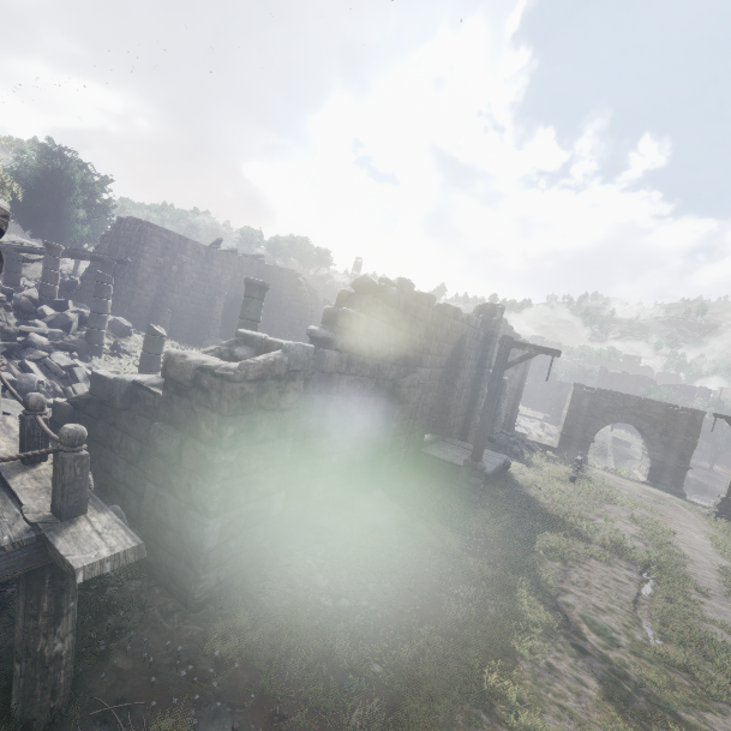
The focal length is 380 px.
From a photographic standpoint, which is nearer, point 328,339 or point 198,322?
point 328,339

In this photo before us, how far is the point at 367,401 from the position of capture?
861cm

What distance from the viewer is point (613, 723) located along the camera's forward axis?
4479 mm

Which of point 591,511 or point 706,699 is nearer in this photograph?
point 706,699

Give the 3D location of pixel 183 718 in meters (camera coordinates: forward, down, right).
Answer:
(3.64, 3.40, -1.76)

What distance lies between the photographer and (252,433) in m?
5.13

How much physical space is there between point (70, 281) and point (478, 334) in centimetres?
2918

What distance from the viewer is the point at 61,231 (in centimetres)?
2973

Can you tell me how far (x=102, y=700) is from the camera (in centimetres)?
360

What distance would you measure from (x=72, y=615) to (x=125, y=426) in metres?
3.44

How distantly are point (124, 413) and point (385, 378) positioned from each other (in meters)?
5.33

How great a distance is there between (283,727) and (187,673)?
3.90 ft

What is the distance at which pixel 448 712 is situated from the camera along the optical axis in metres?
4.12

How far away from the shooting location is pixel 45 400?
3934 mm

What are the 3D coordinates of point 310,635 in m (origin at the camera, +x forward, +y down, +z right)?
(4.80, 3.42, -0.70)

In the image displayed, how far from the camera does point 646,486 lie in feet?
68.9

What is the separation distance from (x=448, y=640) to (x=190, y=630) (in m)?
3.48

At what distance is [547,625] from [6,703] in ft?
21.9

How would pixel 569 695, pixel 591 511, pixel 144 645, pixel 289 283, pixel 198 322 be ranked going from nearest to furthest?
pixel 144 645 → pixel 569 695 → pixel 591 511 → pixel 198 322 → pixel 289 283

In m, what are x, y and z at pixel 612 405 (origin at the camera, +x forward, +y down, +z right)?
(26.95, 2.80, 17.22)

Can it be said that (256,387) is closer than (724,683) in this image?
Yes

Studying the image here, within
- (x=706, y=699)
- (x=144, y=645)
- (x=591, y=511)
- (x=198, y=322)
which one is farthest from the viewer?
(x=198, y=322)

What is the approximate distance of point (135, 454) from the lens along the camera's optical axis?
6158 millimetres
